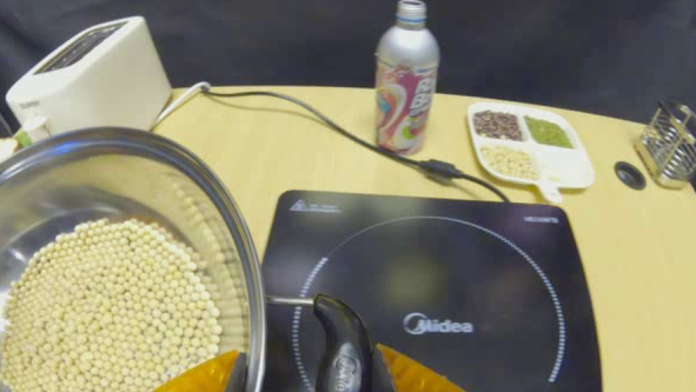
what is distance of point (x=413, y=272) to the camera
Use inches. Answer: 11.5 in
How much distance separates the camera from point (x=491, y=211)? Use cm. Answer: 32.9 cm
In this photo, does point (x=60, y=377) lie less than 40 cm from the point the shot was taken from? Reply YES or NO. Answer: YES
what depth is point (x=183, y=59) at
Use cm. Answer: 64.3 cm
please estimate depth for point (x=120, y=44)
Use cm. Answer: 39.6 cm
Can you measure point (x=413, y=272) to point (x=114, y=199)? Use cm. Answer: 22.8 cm
